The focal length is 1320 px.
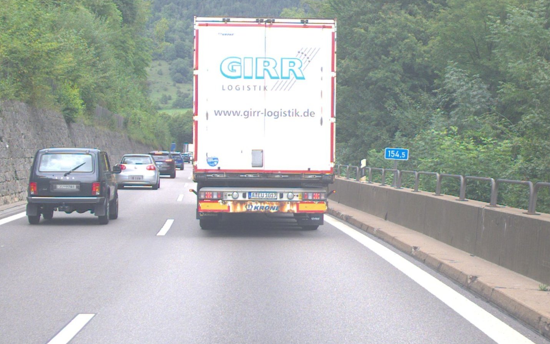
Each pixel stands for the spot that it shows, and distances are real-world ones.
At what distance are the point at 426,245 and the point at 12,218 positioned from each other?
11.9 metres

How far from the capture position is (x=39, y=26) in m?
46.4

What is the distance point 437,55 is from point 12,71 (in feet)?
124

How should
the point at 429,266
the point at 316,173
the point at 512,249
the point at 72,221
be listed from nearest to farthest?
the point at 512,249 < the point at 429,266 < the point at 316,173 < the point at 72,221

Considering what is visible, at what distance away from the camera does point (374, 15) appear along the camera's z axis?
78.8 meters

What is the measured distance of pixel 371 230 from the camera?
2571cm

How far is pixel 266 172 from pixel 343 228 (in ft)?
13.3

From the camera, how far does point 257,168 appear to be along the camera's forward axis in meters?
22.9

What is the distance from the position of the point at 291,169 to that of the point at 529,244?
26.0 feet

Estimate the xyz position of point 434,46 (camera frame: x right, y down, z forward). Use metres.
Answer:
(7.46, -5.83, 61.43)

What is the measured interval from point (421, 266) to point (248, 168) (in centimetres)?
576

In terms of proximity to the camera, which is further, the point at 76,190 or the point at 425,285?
the point at 76,190

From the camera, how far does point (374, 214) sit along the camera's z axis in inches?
1177

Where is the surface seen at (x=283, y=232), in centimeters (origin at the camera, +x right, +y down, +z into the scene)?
(17, 115, 2495)

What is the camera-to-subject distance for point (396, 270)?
57.3ft

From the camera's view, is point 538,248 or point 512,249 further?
point 512,249

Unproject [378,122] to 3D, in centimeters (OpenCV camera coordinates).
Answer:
(587, -283, 7461)

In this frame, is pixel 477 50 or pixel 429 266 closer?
pixel 429 266

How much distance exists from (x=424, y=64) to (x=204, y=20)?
170ft

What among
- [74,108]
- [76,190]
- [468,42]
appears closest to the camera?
[76,190]

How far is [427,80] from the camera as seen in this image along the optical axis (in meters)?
73.1

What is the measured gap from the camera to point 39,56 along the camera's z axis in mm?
45510

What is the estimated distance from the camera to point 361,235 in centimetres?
2449
